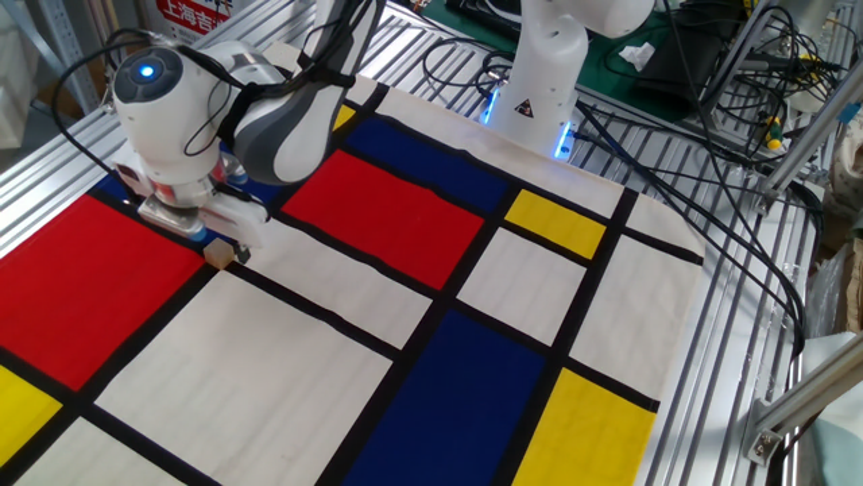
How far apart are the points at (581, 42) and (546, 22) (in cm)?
6.7
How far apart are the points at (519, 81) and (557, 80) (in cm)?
6.5
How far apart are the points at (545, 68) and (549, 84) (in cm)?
3.2
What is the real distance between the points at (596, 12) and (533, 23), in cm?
13.4
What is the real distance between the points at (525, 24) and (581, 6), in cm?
13.0
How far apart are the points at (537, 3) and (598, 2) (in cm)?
12.9
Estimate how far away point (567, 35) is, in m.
0.954
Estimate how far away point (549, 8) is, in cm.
93.9
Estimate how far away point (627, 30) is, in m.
0.853
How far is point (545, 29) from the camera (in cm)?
94.9
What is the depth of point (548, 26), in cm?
94.9
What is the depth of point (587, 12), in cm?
84.5
